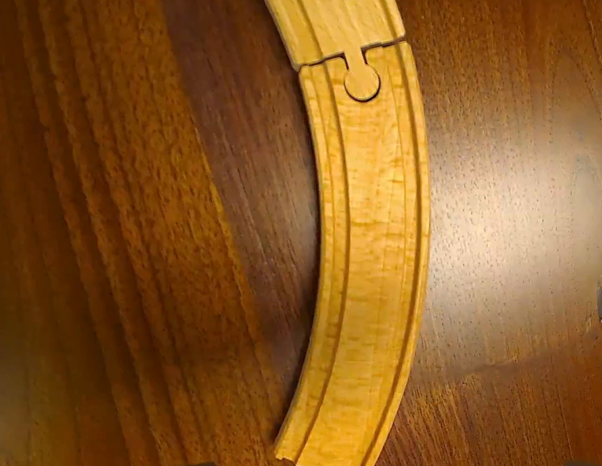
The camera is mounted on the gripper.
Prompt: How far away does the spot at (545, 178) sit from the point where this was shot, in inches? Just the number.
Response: 7.7

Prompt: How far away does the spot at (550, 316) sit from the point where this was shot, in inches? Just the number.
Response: 7.9

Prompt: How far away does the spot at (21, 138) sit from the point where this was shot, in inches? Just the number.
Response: 7.4

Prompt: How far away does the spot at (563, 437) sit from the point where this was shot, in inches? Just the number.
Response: 8.0

